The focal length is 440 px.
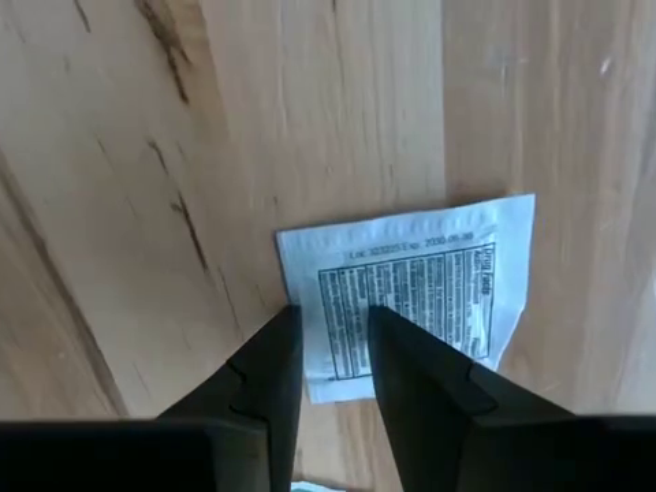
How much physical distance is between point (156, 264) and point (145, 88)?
40 millimetres

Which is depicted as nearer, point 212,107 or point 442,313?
point 212,107

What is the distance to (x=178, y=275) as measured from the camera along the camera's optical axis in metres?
0.106

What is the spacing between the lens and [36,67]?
0.274 feet

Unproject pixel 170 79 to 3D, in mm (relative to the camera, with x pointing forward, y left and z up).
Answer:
(87, 32, 33)

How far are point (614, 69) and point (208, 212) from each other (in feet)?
0.299

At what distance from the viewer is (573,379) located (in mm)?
132

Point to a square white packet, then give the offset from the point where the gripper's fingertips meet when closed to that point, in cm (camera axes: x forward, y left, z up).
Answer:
(421, 295), offset (0.2, -1.9, 0.6)

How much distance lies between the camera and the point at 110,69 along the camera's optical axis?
0.279 feet

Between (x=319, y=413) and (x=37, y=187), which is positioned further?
(x=319, y=413)

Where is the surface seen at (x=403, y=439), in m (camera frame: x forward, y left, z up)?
(0.082, -0.014, -0.035)

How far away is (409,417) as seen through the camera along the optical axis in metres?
0.079

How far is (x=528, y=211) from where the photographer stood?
0.344 ft

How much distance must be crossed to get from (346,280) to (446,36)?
2.22 inches

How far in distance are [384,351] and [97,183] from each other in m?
0.072

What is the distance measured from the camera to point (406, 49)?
8.9cm

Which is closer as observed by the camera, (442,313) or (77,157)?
(77,157)

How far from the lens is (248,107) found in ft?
0.298
